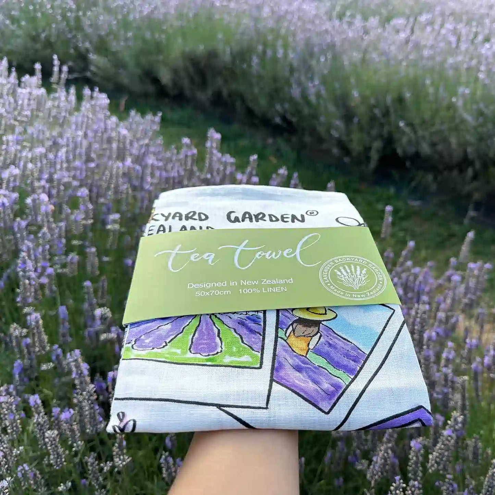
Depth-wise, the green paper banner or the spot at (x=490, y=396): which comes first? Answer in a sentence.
That would be the green paper banner.

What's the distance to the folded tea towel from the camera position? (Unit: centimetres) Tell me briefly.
About 46.3 cm from the camera.

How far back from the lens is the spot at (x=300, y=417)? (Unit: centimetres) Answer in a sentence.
It's about 43.3 cm away.

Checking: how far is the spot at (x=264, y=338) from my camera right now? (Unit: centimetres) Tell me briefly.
Roughly 46.4 cm from the viewpoint.

